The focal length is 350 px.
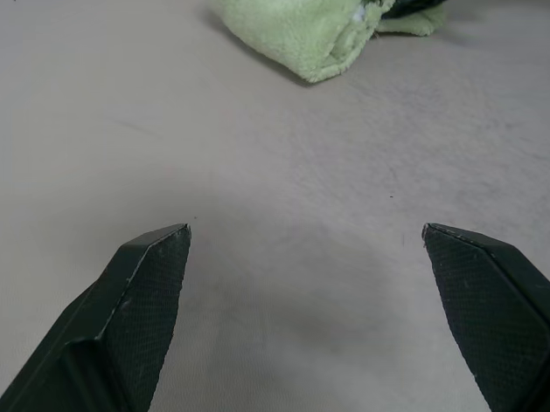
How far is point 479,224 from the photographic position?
166 millimetres

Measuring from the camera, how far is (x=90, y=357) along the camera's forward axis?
57mm

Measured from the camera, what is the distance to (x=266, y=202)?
0.547 feet

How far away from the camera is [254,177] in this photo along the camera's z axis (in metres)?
0.176

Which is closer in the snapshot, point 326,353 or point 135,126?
point 326,353

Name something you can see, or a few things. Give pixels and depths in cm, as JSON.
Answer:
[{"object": "towel", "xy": [301, 31], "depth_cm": 20.5}]

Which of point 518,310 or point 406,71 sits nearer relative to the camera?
point 518,310

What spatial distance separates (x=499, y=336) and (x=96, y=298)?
0.257 feet

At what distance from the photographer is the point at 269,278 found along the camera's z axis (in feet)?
0.473

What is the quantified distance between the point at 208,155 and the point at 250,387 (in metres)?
0.116

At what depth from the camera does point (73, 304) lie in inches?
2.50

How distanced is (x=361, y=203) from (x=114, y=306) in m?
0.130

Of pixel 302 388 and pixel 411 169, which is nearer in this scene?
pixel 302 388

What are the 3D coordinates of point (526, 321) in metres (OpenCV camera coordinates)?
(0.045, 0.021, 0.060)

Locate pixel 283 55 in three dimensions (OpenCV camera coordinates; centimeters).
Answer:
(0.6, -9.4, 21.4)

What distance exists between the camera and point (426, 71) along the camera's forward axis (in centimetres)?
23.8

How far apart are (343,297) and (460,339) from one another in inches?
2.39

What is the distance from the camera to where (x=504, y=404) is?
66 mm
